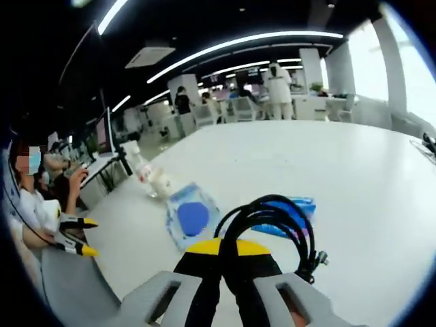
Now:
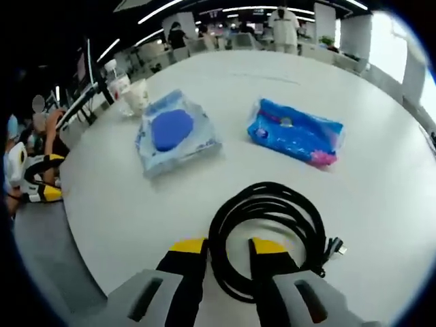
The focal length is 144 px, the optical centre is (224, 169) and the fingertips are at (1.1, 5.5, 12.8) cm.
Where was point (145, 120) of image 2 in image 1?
[170, 207]
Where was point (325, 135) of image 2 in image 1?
[304, 215]
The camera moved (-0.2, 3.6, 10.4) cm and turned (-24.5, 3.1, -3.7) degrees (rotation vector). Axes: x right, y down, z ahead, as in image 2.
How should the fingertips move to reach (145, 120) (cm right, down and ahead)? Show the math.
Same point in image 1: (170, 207)
Lens distortion: too large to triangulate
Depth ≈ 25.5 cm
Right of the camera ≈ -16.5 cm
Down from the camera ≈ -10.1 cm
From the fingertips = (right, down, depth) − fingertips = (-16.5, -10.1, 25.5) − (1.1, 5.5, 12.8) = (-17.6, -15.6, 12.7) cm
Between the fingers? no
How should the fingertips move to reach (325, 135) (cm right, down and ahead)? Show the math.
Same point in image 1: (304, 215)
Lens distortion: too large to triangulate
Depth ≈ 16.0 cm
Right of the camera ≈ 13.8 cm
Down from the camera ≈ -4.7 cm
From the fingertips = (right, down, depth) − fingertips = (13.8, -4.7, 16.0) − (1.1, 5.5, 12.8) = (12.7, -10.2, 3.2) cm
Between the fingers? no
